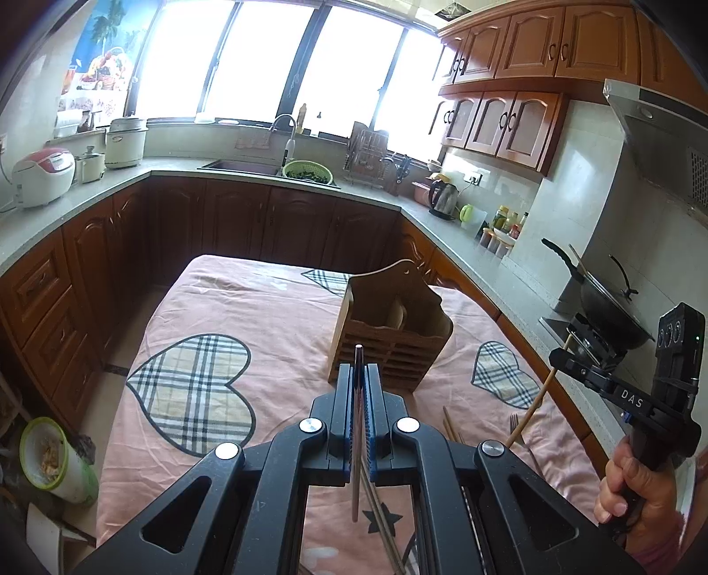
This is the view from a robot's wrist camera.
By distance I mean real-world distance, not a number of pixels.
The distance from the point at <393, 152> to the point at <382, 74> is 0.690 meters.
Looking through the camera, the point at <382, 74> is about 1.559 meters away.
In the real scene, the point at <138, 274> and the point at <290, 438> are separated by 1.636 meters, point to point.
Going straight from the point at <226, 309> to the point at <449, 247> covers 0.892 meters.
